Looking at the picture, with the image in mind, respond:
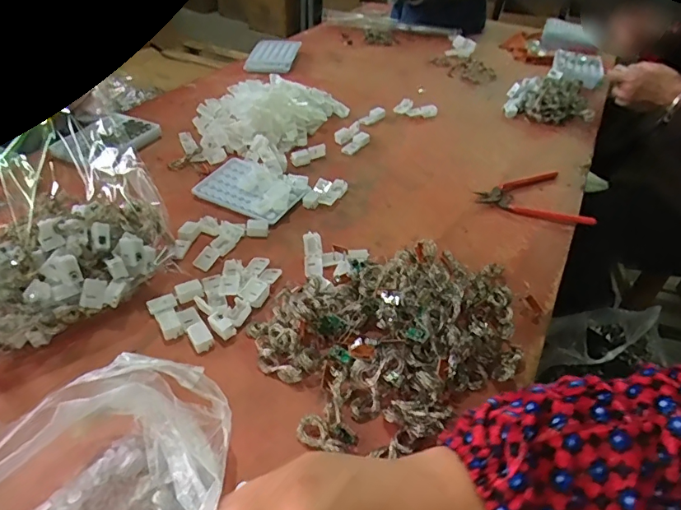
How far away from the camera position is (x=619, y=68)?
0.827 meters

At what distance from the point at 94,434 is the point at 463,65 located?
0.897 meters

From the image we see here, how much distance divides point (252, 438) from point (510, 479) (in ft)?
0.672

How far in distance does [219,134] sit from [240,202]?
0.155m

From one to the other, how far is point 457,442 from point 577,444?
2.58 inches

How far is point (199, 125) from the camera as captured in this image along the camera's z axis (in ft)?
2.409

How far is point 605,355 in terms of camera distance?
2.768 feet

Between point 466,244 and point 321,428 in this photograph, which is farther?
point 466,244

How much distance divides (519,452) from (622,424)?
0.066m

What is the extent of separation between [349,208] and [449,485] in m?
0.398

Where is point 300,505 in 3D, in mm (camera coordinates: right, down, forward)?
(-19, 123, 228)

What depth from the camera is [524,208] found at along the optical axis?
2.000 feet

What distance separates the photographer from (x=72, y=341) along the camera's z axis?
1.418 ft

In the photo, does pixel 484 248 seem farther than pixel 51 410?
Yes

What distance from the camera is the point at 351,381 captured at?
1.312 feet

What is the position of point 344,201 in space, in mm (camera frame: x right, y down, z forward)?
(5, -70, 613)

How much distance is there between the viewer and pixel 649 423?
10.71 inches

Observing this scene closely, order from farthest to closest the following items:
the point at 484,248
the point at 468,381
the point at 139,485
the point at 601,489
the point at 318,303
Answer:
the point at 484,248
the point at 318,303
the point at 468,381
the point at 139,485
the point at 601,489

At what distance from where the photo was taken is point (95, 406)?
33.6cm

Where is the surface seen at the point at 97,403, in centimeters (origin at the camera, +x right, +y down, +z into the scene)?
(-17.6, 10.7, 33.6)

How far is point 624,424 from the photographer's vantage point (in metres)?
0.265

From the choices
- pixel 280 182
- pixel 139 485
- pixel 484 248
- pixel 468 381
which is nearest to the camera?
pixel 139 485

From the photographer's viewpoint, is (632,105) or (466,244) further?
(632,105)
